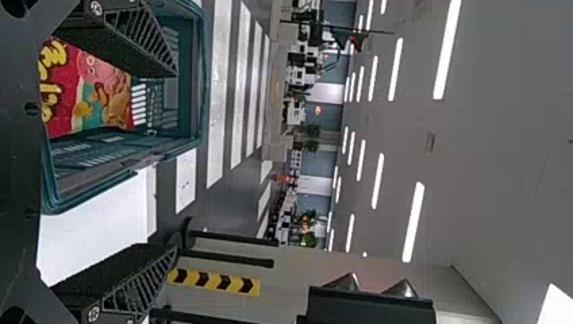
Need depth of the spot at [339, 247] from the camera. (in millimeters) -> 10182 millimeters.
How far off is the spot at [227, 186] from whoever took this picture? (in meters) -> 4.053 meters.
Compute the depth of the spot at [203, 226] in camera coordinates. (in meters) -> 3.269 meters.
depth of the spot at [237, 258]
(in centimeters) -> 238.7 centimeters.
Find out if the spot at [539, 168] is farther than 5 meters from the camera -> No.
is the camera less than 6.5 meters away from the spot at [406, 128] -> Yes.
